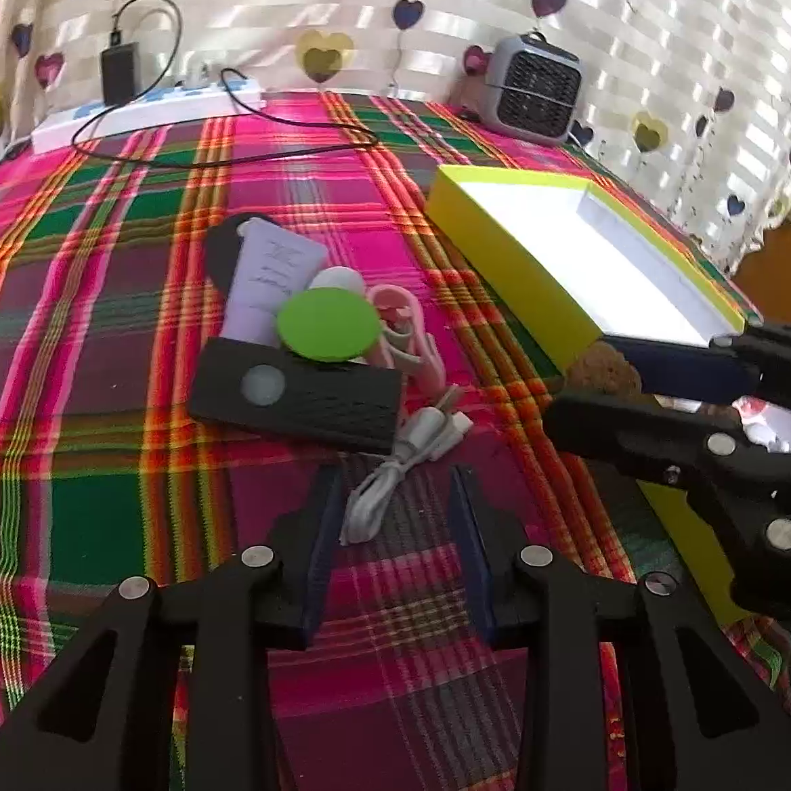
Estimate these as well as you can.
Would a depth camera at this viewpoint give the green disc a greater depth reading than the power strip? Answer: No
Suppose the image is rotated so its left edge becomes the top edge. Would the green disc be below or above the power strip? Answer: Below
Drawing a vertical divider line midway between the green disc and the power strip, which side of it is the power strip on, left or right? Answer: Left
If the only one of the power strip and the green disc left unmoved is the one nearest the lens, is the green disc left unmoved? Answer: Yes
